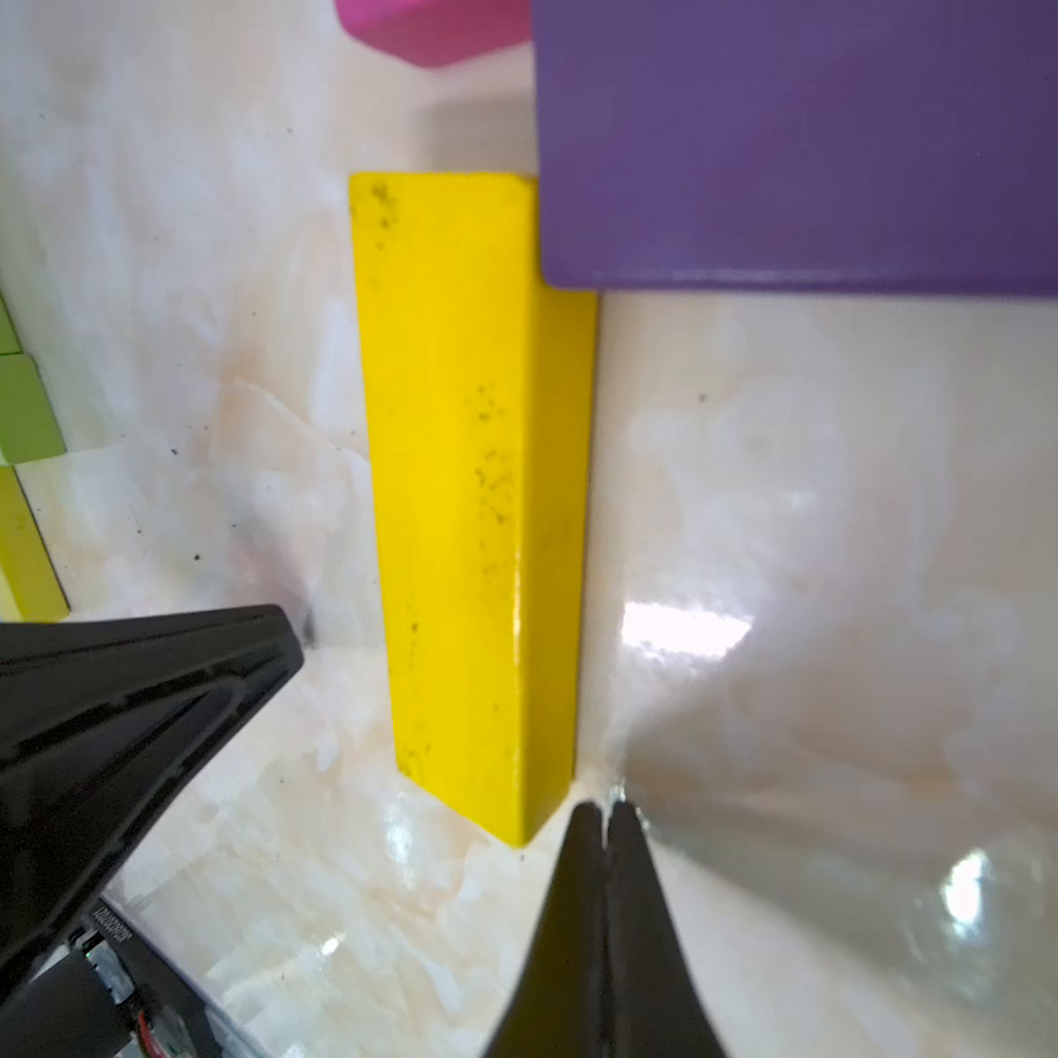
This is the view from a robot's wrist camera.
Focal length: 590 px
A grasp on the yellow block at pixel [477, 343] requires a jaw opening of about 0.030 metres.
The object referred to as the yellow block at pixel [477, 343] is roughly 0.085 metres long.
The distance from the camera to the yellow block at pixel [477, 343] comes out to 0.068 metres.
